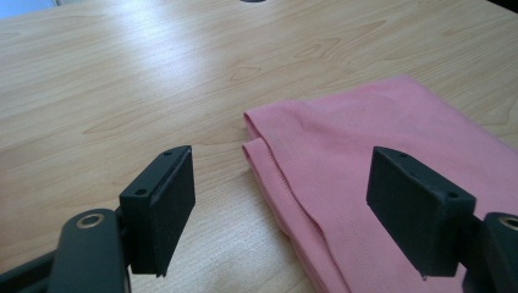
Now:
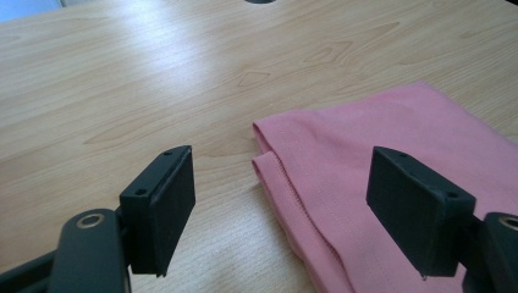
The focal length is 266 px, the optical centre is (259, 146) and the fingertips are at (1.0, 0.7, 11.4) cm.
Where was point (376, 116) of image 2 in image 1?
[360, 106]
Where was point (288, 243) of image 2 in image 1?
[277, 223]
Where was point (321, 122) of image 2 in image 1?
[308, 112]
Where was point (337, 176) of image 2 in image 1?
[322, 160]
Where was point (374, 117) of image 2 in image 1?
[358, 107]
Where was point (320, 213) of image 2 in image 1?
[305, 192]
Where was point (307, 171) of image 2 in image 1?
[294, 155]
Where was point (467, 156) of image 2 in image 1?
[442, 142]
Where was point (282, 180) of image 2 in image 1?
[270, 163]
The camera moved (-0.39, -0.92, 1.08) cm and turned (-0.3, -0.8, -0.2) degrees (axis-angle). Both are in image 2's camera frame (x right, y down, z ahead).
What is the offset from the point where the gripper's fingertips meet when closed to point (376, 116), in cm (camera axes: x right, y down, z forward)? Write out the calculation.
Same point in image 1: (360, 106)
Lens distortion: small
Corrected for the turn = (360, 106) rotated by (0.3, 0.8, 0.2) degrees = (364, 105)
Parallax in x = 364 - 376 = -12 px
Pixels from centre = 364 - 259 = 105 px
Depth = (focal length · move right - pixels from centre · move ahead) / parallax = (266 · (-0.39) - 105 · 1.08) / (-12) = (-103.74 - 113.4) / (-12) = -217.14 / (-12) = 18.1 cm
Right of the camera ≈ 8.1 cm
Down from the camera ≈ -2.1 cm
Offset = (right, down, depth) - fingertips = (8.1, -2.1, 18.1) - (1.0, 0.7, 11.4) = (7.1, -2.8, 6.7) cm
Is that point where the fingertips would close? no
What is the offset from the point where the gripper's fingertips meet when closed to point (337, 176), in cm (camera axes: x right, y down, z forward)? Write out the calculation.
Same point in image 1: (322, 160)
Lens distortion: small
Corrected for the turn = (322, 160) rotated by (0.3, 0.8, 0.2) degrees = (326, 159)
Parallax in y = 159 - 176 = -17 px
Pixels from centre = 159 - 146 = 13 px
Depth = (focal length · move down - pixels from centre · move ahead) / parallax = (266 · (-0.92) - 13 · 1.08) / (-17) = (-244.72 - 14.04) / (-17) = -258.76 / (-17) = 15.2 cm
Right of the camera = (x - centre x) · depth / focal length = (337 - 259) · 15.2 / 266 = 4.5 cm
Down from the camera = (y - centre y) · depth / focal length = (176 - 146) · 15.2 / 266 = 1.7 cm
Offset = (right, down, depth) - fingertips = (4.5, 1.7, 15.2) - (1.0, 0.7, 11.4) = (3.5, 1.0, 3.8) cm
Is that point where the fingertips would close? no
